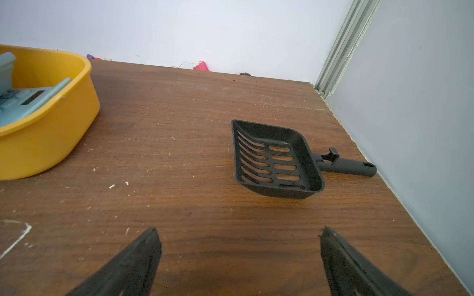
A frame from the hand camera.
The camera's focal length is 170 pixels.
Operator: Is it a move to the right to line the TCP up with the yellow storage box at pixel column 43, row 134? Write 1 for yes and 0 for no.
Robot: 0
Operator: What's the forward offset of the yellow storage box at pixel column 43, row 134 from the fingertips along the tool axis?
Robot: 8.7 centimeters
